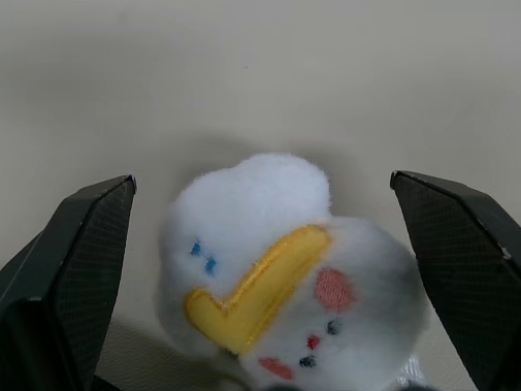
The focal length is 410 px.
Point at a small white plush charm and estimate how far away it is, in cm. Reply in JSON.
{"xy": [282, 291], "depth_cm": 9.3}
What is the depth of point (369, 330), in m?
0.083
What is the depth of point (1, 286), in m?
0.061
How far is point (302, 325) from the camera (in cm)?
8.5
